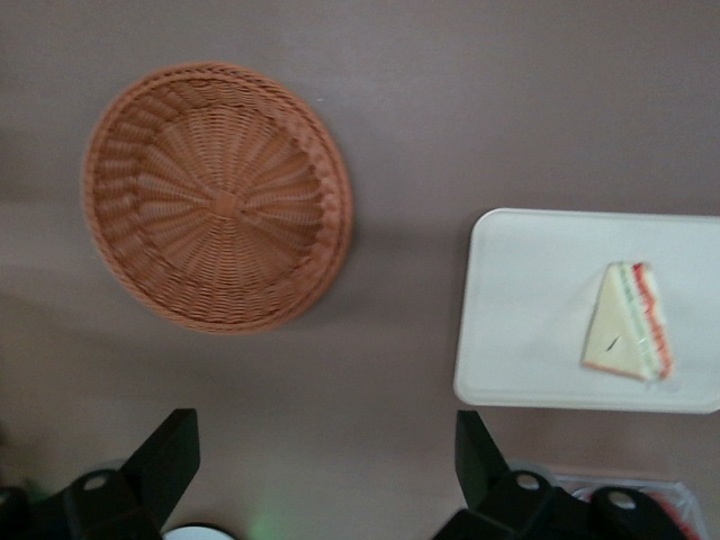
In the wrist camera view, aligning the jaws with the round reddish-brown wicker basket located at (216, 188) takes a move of one hundred fifty-six millimetres to the left and ninety-five millimetres up.
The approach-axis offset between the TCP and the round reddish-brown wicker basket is three hundred sixty-four millimetres.
